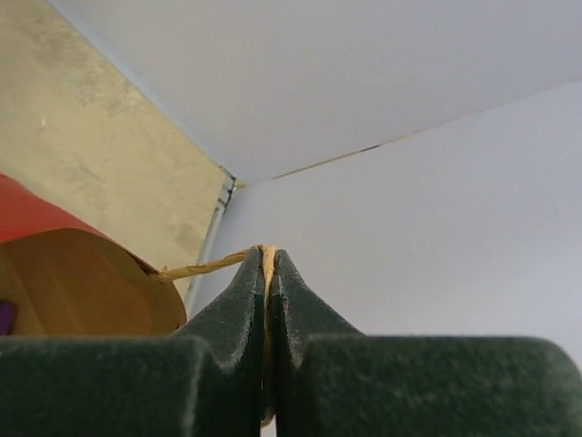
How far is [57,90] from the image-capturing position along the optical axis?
1.801 feet

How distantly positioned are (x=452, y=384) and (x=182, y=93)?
690 mm

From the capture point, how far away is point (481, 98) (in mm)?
592

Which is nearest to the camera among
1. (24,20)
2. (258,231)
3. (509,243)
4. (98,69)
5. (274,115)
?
(509,243)

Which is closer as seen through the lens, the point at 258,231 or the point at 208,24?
the point at 208,24

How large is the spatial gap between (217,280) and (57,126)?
1.041 ft

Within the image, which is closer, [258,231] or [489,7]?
[489,7]

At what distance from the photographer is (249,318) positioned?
8.8 cm

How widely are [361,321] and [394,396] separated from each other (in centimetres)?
51.5

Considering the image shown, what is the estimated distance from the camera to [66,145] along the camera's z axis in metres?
0.545

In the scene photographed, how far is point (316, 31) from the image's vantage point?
55.3 centimetres

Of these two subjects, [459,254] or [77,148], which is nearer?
[459,254]

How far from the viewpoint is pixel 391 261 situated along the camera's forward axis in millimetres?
556

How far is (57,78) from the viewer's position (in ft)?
1.811

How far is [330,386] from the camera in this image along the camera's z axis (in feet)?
0.107

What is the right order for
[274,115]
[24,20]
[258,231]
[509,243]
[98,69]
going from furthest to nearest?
[258,231] → [274,115] → [98,69] → [24,20] → [509,243]

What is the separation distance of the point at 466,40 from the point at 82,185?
495mm

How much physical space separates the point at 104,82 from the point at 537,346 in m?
0.670

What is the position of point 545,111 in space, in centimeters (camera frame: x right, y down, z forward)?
(30.7, -12.9, 55.1)

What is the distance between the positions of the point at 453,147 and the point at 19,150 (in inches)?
20.98

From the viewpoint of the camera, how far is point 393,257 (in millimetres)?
557

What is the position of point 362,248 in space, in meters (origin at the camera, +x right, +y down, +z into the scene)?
(0.092, 0.039, 0.594)

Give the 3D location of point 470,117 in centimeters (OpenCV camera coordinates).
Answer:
(24.2, -13.7, 61.4)
